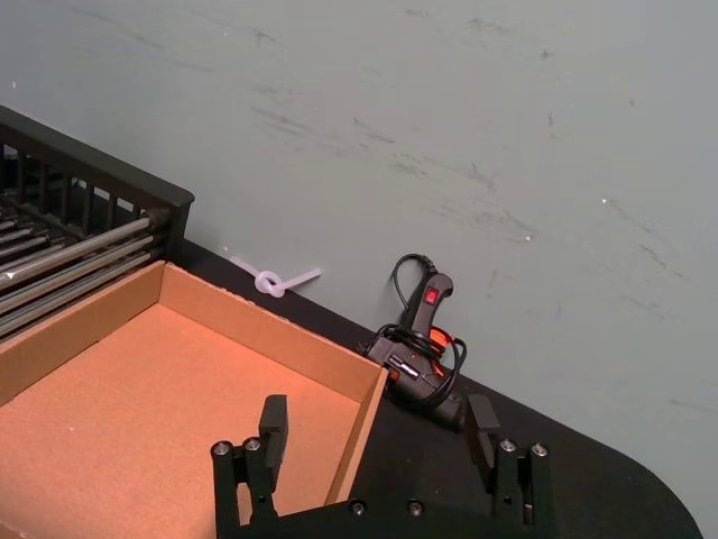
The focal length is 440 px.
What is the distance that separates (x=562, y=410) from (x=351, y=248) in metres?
0.253

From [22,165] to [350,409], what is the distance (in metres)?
0.340

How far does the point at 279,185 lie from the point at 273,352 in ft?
0.524

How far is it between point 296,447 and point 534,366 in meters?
0.238

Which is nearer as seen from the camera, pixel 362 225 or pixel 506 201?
pixel 506 201

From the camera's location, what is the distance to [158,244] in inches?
13.66

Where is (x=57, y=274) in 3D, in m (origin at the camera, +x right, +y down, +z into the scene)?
(-0.181, -0.001, 0.260)

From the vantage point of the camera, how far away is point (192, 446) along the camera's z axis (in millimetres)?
264

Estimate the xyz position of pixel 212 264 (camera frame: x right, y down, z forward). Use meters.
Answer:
(-0.151, -0.012, 0.447)

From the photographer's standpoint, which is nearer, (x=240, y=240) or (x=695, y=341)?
(x=695, y=341)

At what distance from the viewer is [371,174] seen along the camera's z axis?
1.272 ft

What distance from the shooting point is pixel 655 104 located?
1.023 ft

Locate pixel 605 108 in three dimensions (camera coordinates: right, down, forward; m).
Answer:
(0.179, -0.123, 0.321)

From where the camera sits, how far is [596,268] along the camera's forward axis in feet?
1.189

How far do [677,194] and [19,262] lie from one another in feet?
1.631

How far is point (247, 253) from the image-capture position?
0.457m

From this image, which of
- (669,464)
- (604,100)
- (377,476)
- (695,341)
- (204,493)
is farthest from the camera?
(669,464)

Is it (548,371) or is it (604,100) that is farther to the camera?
(548,371)

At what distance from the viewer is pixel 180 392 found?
0.295 metres

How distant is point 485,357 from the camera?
16.59 inches

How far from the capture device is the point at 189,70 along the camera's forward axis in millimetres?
404

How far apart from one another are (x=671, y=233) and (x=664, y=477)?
24.1 cm

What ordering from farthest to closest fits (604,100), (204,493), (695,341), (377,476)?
(695,341)
(604,100)
(377,476)
(204,493)
